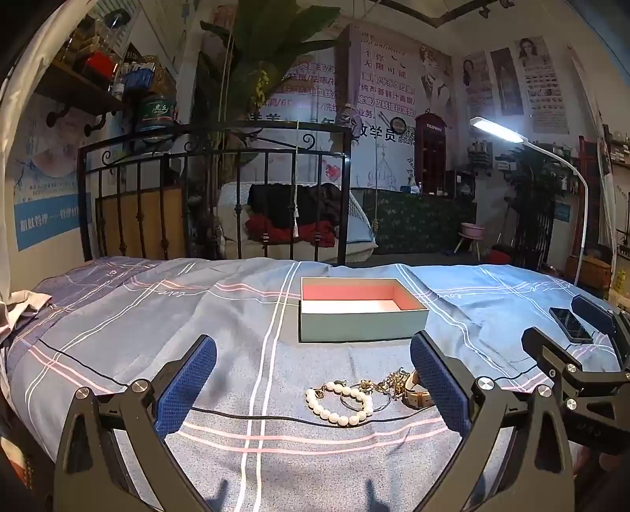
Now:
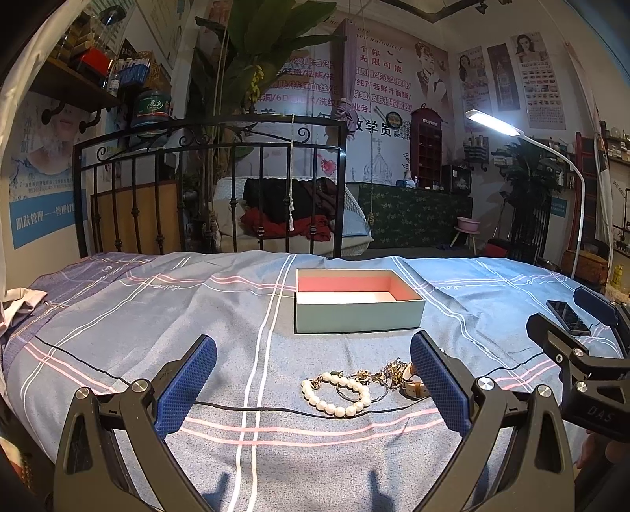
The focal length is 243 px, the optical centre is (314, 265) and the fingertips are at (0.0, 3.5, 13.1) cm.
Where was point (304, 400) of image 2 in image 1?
[308, 409]
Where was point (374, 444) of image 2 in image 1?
[376, 453]
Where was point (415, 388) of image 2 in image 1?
[417, 397]
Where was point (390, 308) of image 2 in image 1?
[393, 317]
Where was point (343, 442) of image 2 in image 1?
[346, 450]
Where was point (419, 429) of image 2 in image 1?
[420, 438]
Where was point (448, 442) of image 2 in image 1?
[448, 451]
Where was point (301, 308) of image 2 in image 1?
[305, 317]
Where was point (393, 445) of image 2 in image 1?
[395, 454]
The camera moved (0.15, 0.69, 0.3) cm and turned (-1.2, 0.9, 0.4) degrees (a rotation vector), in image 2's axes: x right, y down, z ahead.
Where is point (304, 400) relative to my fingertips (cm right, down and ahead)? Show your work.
Match in image 1: (308, 409)
Lens distortion: too large to triangulate
Depth ~ 20.8 cm
Right of the camera ~ -1.0 cm
Down from the camera ~ 13.0 cm
From the fingertips = (right, down, depth) - fingertips = (-1.0, 13.0, 20.8) - (0.0, 3.5, 13.1) = (-1.0, 9.5, 7.7) cm
Between the fingers? no
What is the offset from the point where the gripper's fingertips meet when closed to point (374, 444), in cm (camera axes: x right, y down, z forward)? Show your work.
Match in image 1: (376, 453)
Lens distortion: too large to triangulate
Depth ~ 14.6 cm
Right of the camera ~ 4.6 cm
Down from the camera ~ 13.9 cm
From the fingertips = (right, down, depth) - fingertips = (4.6, 13.9, 14.6) - (0.0, 3.5, 13.1) = (4.6, 10.4, 1.5) cm
Between the fingers? no
